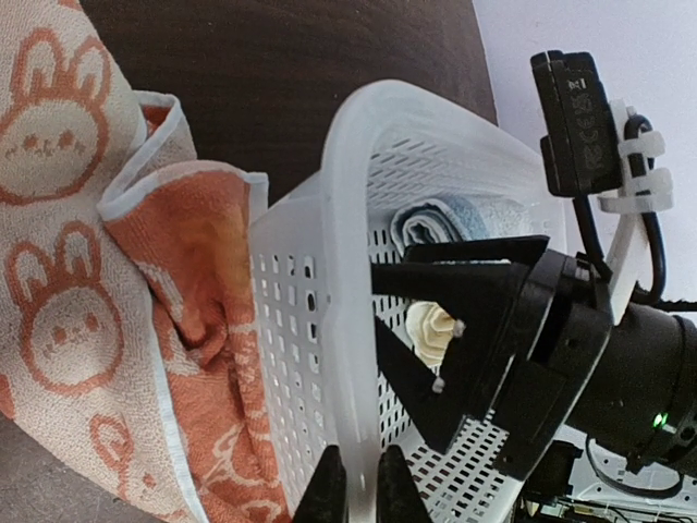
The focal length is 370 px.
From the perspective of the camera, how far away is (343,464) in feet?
0.28

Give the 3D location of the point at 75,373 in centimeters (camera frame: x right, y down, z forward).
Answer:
(-10.5, 3.7, 10.5)

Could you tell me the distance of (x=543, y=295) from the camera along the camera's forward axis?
9.0 cm

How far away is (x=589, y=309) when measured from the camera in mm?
88

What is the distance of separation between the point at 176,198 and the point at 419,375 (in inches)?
4.36

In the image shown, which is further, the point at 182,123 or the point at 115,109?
the point at 182,123

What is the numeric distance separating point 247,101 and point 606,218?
52.3 cm

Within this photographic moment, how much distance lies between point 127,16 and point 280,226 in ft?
0.43

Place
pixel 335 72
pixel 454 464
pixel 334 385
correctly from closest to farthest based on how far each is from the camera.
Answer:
pixel 334 385 → pixel 335 72 → pixel 454 464

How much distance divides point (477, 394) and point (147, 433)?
12.8 cm

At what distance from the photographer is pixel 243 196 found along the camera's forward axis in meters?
0.16

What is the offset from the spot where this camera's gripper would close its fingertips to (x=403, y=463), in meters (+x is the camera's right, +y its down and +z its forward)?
(0.010, -0.007, -0.013)

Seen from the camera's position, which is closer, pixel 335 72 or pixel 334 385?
pixel 334 385

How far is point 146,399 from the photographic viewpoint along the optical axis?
0.411 ft

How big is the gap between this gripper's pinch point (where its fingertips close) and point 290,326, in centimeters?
5.9

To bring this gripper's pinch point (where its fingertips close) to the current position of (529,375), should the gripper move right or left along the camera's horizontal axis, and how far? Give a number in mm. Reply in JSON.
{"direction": "right", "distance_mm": 48}

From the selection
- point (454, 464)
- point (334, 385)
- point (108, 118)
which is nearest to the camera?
point (334, 385)

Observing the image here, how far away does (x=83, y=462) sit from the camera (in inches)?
4.13

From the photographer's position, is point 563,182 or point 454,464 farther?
point 454,464

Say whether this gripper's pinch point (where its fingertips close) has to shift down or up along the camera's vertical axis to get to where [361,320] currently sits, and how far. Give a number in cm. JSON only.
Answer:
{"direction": "up", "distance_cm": 4.1}

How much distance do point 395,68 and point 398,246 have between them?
161 mm

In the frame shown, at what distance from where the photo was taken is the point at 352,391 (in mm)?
84

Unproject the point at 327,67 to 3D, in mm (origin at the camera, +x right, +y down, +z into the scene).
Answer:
(-20, -139, 222)

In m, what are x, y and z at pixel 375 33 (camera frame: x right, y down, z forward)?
(0.015, -0.200, 0.262)

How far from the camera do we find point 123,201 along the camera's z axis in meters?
0.11

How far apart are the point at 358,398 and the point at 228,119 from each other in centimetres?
15.3

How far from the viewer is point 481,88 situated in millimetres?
452
